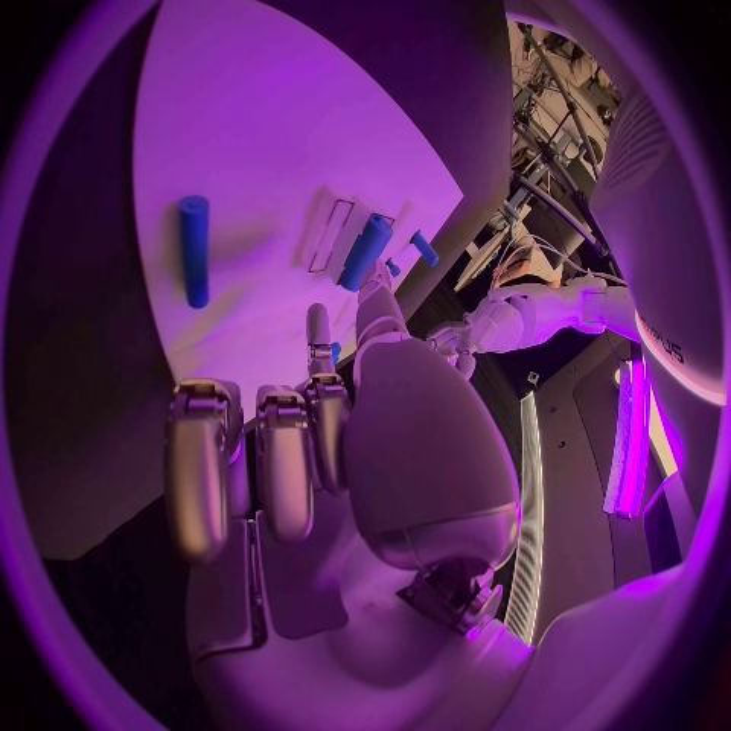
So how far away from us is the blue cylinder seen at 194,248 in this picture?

7.0cm

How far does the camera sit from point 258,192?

9.0cm

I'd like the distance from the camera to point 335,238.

14.7cm

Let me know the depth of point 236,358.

18.4cm

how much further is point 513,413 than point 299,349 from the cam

193.5cm

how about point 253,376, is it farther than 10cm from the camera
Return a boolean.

true

